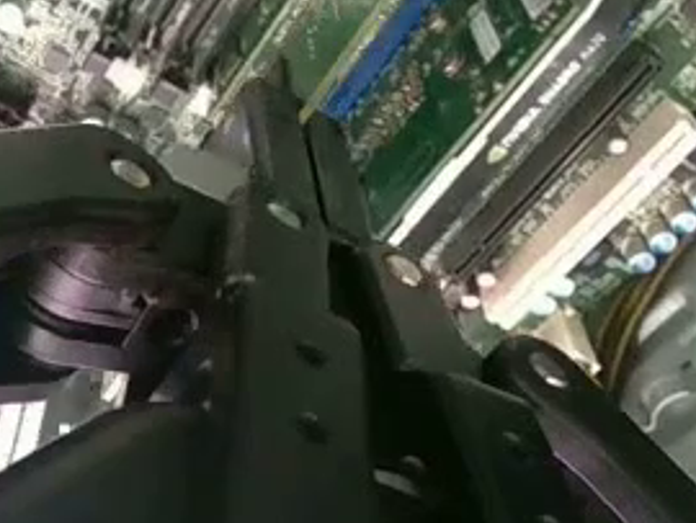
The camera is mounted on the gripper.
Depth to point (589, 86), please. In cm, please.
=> 30.1 cm
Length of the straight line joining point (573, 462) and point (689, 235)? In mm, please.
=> 232 mm
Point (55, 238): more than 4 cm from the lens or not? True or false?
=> true
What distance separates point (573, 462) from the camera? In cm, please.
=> 12.0 cm
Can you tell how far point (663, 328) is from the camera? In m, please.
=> 0.334 m
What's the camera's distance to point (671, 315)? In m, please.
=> 0.334 m
